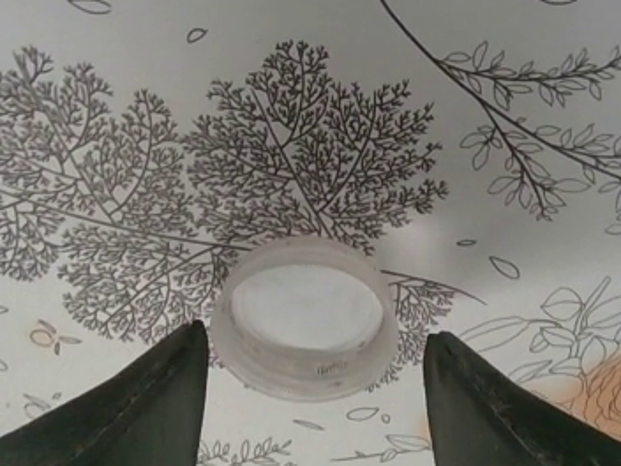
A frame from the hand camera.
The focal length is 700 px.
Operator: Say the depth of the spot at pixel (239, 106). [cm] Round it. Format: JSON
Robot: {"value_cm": 14}
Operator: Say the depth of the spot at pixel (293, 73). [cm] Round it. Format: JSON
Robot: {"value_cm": 13}
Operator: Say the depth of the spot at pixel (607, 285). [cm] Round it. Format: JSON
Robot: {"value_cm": 15}
